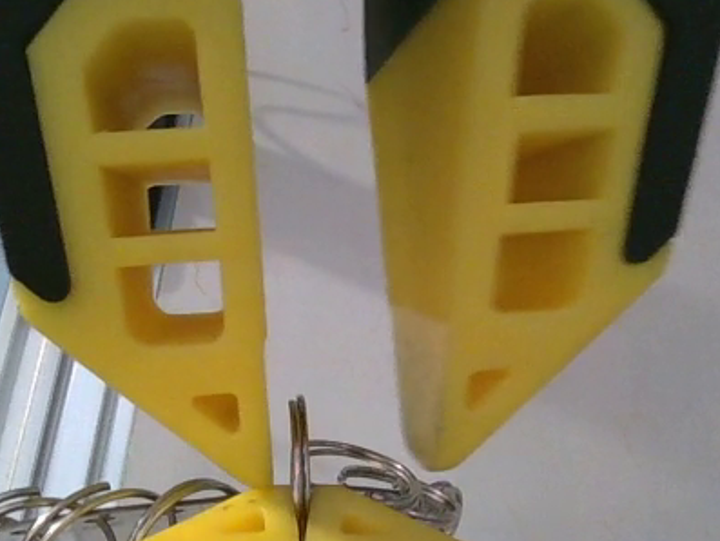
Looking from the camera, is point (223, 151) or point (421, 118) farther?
point (421, 118)

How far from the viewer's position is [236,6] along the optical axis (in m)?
0.065

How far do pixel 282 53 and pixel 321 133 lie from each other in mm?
75

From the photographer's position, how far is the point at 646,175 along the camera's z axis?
0.260ft

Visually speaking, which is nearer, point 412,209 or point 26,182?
point 26,182

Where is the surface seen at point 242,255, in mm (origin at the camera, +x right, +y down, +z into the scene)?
(-12, -2, 74)

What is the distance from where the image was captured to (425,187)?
3.58 inches

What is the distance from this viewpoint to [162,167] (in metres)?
0.071

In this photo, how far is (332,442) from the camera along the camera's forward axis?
390 mm

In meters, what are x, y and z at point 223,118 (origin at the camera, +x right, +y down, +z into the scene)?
(-0.013, -0.015, 0.068)

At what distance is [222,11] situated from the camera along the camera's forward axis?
0.212 feet

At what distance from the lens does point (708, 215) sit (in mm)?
541

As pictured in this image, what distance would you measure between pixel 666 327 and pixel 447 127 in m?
0.459

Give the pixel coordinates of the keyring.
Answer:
[296,432]

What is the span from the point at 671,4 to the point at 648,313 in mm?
457

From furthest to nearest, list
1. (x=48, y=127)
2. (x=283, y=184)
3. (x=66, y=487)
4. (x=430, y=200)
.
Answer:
(x=283, y=184)
(x=66, y=487)
(x=430, y=200)
(x=48, y=127)

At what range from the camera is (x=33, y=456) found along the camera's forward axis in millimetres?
378
